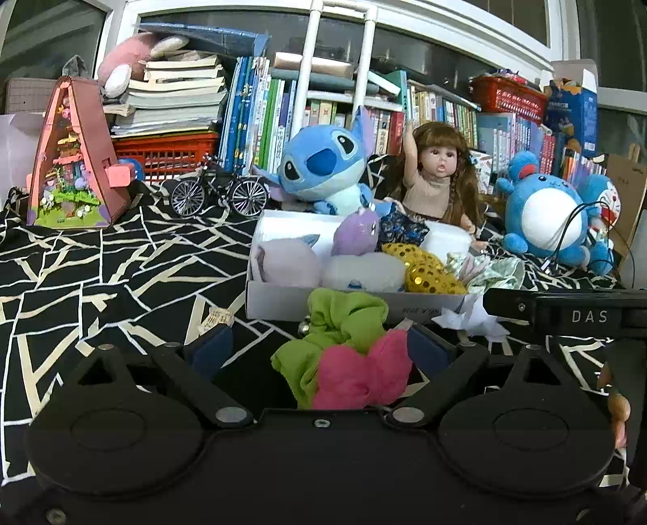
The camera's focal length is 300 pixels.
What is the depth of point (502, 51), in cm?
66.0
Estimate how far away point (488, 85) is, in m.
0.613
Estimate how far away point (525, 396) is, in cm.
5.6
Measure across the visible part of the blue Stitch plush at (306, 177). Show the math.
Actual size ≈ 17.8 cm
Endpoints: (272, 190), (367, 156)
Apparent size = √((367 - 272)² + (190 - 156)²) = 101 px
